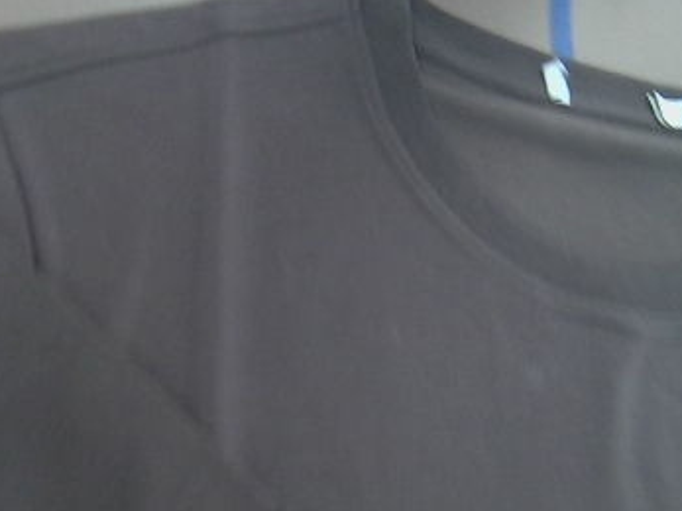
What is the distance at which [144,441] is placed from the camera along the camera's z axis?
23.4 cm

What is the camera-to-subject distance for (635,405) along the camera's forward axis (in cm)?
31.4

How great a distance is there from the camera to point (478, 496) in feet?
0.900

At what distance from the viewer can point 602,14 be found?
14.72 inches

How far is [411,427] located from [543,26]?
169 mm

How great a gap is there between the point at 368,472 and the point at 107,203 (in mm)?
107

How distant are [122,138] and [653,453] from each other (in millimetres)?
199

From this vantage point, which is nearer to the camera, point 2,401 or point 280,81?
point 2,401

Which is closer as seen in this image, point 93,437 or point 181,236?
point 93,437

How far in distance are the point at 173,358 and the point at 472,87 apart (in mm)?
151

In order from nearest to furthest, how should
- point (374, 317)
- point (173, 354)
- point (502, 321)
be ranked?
1. point (173, 354)
2. point (374, 317)
3. point (502, 321)

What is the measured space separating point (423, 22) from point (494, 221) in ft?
0.247

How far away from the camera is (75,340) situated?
235 mm

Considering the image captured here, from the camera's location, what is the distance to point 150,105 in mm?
271

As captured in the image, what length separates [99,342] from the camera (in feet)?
0.781

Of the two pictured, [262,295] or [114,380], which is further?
[262,295]

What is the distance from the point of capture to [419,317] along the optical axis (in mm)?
287

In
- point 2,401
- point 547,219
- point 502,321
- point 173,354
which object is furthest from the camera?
point 547,219

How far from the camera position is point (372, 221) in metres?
0.292

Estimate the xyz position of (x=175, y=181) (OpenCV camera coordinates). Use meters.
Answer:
(-0.048, -0.022, 0.266)

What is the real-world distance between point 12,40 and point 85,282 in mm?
75

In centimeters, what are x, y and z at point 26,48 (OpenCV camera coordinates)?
(-9.1, -6.0, 26.0)

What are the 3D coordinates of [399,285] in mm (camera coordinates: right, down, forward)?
(18, 10, 288)
